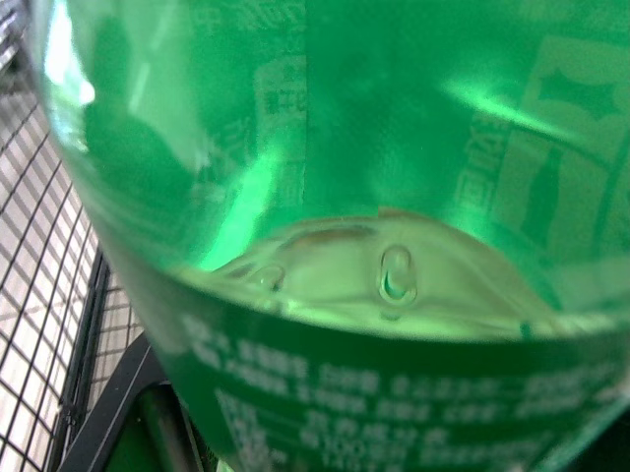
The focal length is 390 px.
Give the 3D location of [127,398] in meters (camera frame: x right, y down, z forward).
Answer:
(-0.033, 0.028, 0.068)

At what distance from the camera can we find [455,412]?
0.046 meters

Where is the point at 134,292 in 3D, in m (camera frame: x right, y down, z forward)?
(-0.033, 0.010, 0.070)

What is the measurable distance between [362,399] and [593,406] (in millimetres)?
33

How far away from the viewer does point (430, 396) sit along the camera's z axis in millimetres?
45

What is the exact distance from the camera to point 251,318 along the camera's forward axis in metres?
0.046

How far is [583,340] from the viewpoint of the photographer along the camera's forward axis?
2.09 inches

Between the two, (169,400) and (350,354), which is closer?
(350,354)

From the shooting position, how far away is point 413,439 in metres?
0.051

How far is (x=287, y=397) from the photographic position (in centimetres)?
5.3

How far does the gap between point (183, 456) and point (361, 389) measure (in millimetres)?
41

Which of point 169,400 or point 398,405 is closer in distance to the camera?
point 398,405

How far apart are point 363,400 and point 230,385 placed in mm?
20

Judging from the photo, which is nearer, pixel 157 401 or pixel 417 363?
pixel 417 363

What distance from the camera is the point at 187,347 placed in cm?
6.2

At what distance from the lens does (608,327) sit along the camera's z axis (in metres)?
0.093

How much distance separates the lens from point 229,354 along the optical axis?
2.14 inches

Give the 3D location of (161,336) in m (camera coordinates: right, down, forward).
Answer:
(-0.026, 0.017, 0.066)
